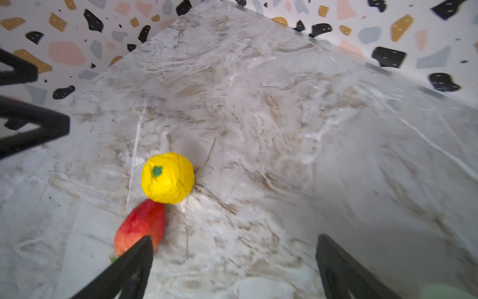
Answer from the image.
[request] With y pointing up, when moving the mouse from the red strawberry-like fruit at (143, 223) to the round yellow fruit at (168, 172), is the vertical offset positive or negative?
A) negative B) positive
[reply] B
[request] If the red strawberry-like fruit at (143, 223) slid straight away from the gripper, which way would it move across this image, right or left?
A) left B) right
[reply] A
[request] If you read the image row by row starting at the top edge, which of the round yellow fruit at (168, 172) or the red strawberry-like fruit at (143, 223) comes up first?
A) the red strawberry-like fruit B) the round yellow fruit
[reply] B
